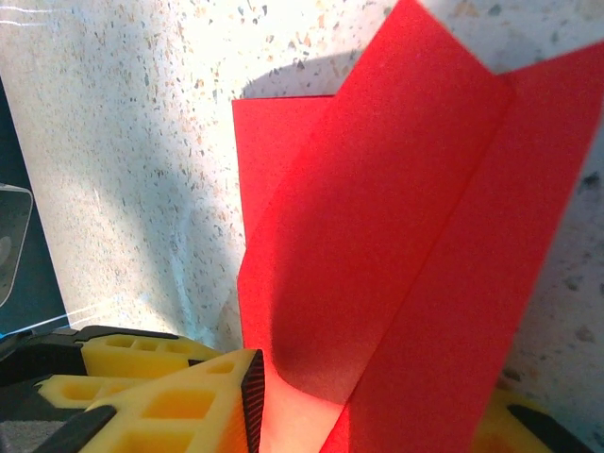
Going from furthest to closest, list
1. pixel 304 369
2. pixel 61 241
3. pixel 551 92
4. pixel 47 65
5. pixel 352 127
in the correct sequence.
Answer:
pixel 61 241, pixel 47 65, pixel 304 369, pixel 352 127, pixel 551 92

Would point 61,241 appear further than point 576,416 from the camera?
Yes

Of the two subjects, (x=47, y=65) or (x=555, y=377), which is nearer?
(x=555, y=377)

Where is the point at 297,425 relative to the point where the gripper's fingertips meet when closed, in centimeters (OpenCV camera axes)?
(-0.3, 2.2, 1.4)

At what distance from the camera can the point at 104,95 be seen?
19.6cm

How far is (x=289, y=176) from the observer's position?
0.290ft

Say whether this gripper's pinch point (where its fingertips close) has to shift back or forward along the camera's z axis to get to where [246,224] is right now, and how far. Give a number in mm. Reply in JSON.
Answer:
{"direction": "forward", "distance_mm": 26}

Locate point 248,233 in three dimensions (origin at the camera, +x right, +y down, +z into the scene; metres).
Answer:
(-0.018, 0.001, 0.119)

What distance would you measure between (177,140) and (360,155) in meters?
0.097

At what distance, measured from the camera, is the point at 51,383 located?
0.366ft

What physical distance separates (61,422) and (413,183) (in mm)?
105

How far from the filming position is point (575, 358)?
59 millimetres

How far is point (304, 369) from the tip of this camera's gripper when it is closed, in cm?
0.4

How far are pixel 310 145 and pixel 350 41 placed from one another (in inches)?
0.89

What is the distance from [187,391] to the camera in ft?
0.229

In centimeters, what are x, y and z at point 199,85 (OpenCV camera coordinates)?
(-3.5, -4.9, 12.3)

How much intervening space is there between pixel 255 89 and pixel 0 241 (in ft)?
0.349

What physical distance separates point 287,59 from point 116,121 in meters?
0.138

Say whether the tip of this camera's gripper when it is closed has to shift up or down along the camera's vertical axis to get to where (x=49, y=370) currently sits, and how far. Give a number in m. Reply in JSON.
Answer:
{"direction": "down", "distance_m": 0.018}

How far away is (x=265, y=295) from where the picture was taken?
0.342 ft

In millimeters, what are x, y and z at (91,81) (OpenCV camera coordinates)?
(-120, -84, 207)

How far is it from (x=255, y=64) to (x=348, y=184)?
0.049m

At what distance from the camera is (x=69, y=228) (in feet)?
1.200

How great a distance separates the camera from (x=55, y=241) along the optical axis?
464mm

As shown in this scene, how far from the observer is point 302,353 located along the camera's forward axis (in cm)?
9.5

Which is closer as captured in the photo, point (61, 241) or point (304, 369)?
point (304, 369)

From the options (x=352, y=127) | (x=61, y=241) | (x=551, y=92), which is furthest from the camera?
(x=61, y=241)
